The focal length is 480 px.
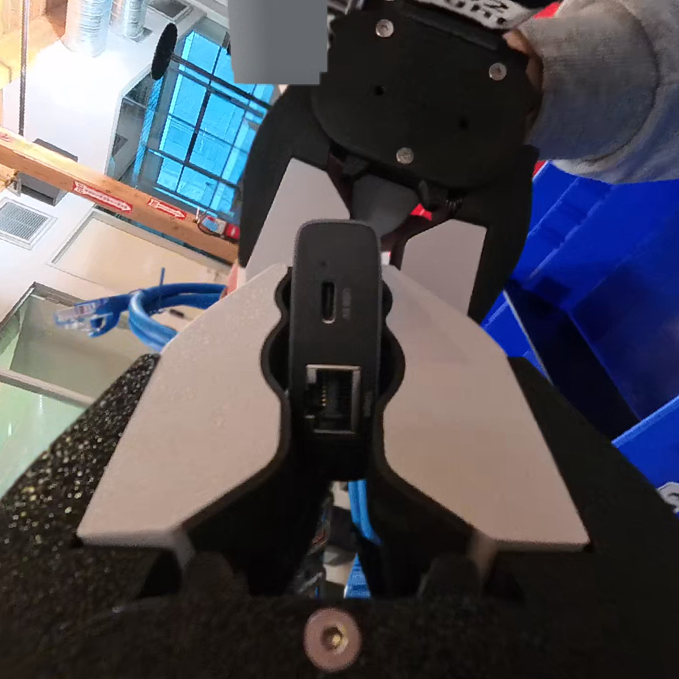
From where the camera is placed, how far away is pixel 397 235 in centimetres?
17.6

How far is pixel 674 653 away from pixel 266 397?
6.2cm

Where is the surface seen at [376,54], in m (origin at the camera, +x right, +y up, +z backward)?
(0.012, 0.095, -0.152)

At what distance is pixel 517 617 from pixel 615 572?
17mm

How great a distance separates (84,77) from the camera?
4333 millimetres

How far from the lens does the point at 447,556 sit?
0.207ft

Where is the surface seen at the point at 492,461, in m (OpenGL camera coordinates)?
(0.023, -0.018, -0.075)

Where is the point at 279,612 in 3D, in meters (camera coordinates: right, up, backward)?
(-0.007, -0.029, -0.054)

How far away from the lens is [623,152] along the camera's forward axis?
230 millimetres

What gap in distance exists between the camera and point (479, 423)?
0.267 ft

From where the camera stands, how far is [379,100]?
0.502 ft

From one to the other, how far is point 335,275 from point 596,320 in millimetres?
355

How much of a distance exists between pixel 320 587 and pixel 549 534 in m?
0.519

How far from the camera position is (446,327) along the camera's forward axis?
0.337ft

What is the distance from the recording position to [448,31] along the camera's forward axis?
15.3 centimetres

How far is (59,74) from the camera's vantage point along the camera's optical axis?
4.280 m
